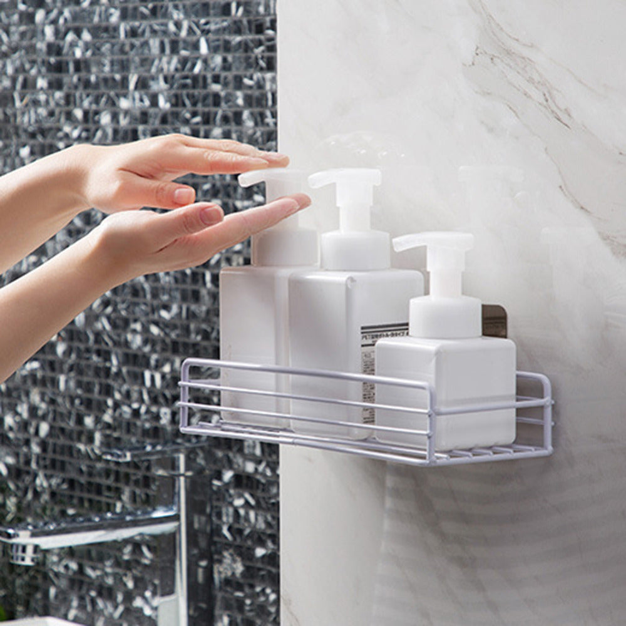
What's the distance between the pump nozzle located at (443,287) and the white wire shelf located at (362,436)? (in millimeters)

My estimate is 124 mm.

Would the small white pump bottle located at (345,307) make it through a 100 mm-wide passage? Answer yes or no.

yes

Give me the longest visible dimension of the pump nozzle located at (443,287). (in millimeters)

Maybe 74 mm.

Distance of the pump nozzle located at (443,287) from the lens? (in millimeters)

It's about 1100 mm away.

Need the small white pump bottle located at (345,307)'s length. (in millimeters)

Around 193 mm, longest side.

